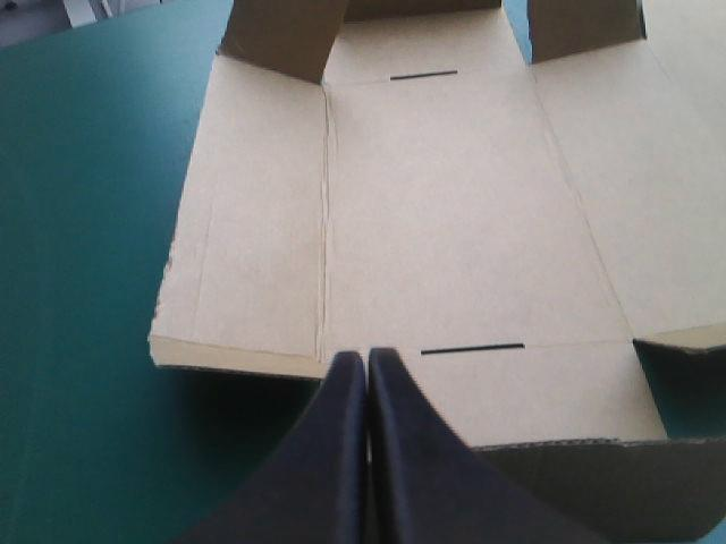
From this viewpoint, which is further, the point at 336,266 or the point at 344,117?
the point at 344,117

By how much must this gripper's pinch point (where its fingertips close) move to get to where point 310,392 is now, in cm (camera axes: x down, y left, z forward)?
(5.4, 2.9, 20.3)

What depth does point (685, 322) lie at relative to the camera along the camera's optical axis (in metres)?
0.32

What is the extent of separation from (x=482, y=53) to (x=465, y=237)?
210 millimetres

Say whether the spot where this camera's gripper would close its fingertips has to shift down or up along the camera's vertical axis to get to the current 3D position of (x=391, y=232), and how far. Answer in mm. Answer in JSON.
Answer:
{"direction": "up", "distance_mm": 39}

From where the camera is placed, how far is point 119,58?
0.56m

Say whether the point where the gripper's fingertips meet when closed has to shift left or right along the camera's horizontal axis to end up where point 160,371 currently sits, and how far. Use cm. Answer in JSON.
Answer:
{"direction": "left", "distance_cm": 12.1}

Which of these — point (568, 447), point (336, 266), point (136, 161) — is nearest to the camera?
point (568, 447)

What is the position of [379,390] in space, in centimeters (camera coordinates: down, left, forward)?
(2.5, -0.4, 9.7)

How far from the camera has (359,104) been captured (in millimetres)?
476

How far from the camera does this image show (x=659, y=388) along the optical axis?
0.30 meters

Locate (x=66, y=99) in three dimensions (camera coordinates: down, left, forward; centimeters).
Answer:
(-13.4, 27.0, 52.4)

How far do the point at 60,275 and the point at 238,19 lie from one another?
0.23m

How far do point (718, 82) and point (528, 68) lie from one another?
5.67 inches

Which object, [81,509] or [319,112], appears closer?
[81,509]

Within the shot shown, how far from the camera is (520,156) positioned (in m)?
0.42

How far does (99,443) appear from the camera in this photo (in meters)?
0.32

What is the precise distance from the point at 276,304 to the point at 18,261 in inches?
7.88

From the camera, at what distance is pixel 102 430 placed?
12.68 inches

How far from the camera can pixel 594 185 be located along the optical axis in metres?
0.39

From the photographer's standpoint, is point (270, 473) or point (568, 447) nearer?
point (270, 473)

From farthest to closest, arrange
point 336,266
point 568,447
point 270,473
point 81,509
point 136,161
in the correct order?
point 136,161 > point 336,266 > point 81,509 > point 568,447 > point 270,473

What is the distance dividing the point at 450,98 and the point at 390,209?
130 millimetres

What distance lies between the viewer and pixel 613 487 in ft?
0.71

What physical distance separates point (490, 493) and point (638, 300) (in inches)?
12.12

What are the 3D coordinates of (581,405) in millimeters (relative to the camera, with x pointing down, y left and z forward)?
(86, -119, 302)

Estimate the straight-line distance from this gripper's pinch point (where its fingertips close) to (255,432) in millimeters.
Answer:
213
